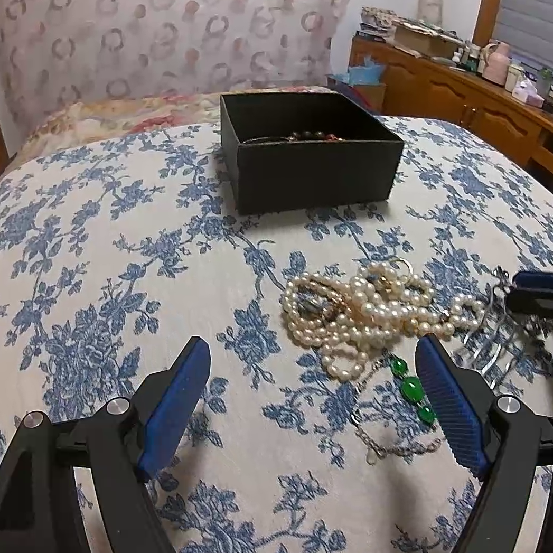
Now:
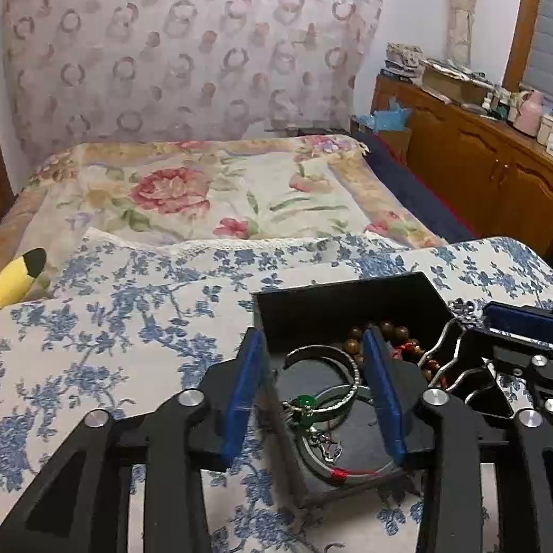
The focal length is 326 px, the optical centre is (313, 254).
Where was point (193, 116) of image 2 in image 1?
[178, 81]
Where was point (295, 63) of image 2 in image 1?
[273, 27]
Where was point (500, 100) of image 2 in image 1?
[470, 54]
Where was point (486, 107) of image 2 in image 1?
[456, 60]
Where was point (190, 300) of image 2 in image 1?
[178, 132]
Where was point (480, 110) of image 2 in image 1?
[449, 63]
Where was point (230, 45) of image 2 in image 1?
[212, 13]
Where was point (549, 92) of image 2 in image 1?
[518, 47]
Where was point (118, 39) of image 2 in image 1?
[106, 13]
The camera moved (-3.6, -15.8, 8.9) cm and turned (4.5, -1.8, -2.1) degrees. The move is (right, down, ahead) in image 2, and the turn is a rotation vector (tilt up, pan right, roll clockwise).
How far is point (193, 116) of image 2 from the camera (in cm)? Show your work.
Same point in image 1: (178, 81)
Lens distortion: too large to triangulate
Depth by eye ≈ 172.6 cm
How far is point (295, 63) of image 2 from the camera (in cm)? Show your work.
Same point in image 1: (273, 27)
Lens distortion: too large to triangulate
Depth by eye ≈ 173.0 cm
